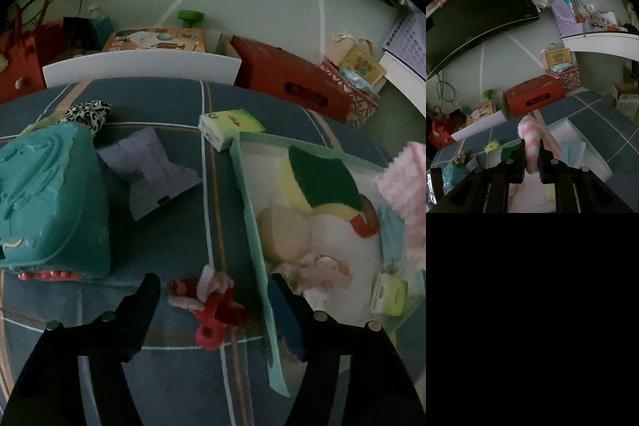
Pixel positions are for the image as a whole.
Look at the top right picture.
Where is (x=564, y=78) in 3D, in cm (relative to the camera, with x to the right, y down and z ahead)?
(21.1, -18.6, 62.0)

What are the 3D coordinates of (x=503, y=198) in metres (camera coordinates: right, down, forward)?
(-0.016, 0.051, 0.037)

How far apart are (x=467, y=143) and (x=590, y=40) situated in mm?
837

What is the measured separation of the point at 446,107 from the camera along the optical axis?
0.651 m

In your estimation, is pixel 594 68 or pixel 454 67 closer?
pixel 454 67

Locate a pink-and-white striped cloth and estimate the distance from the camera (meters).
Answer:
(532, 147), 0.096 meters

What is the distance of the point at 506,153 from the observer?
267 millimetres

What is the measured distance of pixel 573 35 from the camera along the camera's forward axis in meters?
0.492

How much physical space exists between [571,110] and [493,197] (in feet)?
1.281

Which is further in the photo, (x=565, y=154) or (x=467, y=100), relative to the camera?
(x=467, y=100)

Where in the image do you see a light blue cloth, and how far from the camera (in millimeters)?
(571, 152), 213 millimeters

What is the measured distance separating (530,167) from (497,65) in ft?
2.404

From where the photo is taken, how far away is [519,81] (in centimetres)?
76.1

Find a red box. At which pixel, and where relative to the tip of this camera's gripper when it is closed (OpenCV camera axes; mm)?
(533, 96), offset (10, -102, 433)

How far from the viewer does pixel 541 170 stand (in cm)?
6.7

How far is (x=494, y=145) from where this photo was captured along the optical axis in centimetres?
32.2

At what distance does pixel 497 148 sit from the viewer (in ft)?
0.967

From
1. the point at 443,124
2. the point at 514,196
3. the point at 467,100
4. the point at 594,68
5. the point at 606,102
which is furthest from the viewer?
the point at 594,68

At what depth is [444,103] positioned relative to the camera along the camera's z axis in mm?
630
